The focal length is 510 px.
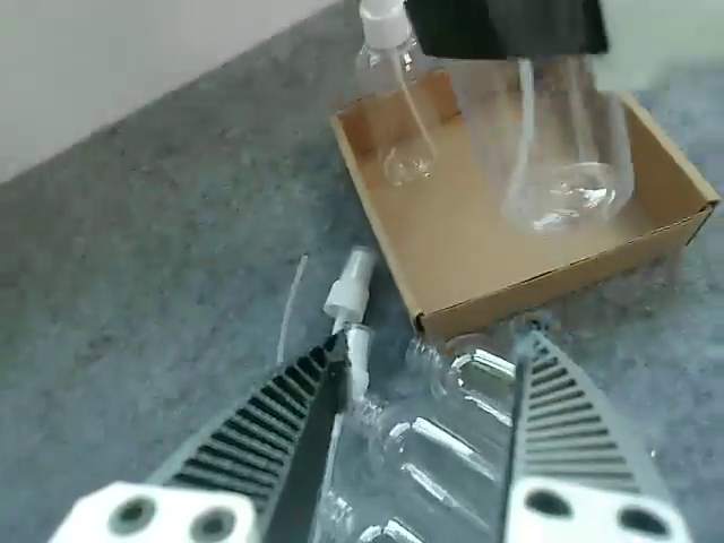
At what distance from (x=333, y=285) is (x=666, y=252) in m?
0.178

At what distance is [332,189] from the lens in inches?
13.54

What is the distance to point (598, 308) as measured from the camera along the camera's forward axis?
26.6 centimetres

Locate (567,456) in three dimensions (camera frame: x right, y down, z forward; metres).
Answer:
(0.034, 0.031, 0.084)

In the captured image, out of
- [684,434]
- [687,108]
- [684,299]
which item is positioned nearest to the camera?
[684,434]

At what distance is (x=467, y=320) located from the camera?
10.25 inches

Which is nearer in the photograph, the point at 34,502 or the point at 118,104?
the point at 34,502

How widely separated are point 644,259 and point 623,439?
20.9cm

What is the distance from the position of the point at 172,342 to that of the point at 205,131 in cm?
17.5

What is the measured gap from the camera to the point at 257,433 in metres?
0.097

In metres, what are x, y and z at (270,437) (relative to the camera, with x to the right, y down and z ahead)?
(-0.017, 0.032, 0.097)

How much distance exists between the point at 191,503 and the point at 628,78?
101 mm

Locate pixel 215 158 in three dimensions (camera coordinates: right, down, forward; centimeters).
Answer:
(-10.9, -8.3, 38.3)

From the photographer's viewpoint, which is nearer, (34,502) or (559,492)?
(559,492)

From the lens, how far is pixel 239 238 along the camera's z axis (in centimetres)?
34.1

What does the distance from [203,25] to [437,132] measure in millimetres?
218

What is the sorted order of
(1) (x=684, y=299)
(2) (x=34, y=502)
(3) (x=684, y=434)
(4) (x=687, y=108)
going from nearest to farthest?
1. (3) (x=684, y=434)
2. (1) (x=684, y=299)
3. (2) (x=34, y=502)
4. (4) (x=687, y=108)

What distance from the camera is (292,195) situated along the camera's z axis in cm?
34.9

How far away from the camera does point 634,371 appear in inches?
9.74

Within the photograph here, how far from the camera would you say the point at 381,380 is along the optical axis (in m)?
0.272

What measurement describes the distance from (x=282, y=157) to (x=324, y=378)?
276mm

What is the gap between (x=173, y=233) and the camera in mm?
356

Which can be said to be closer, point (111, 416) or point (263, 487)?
point (263, 487)
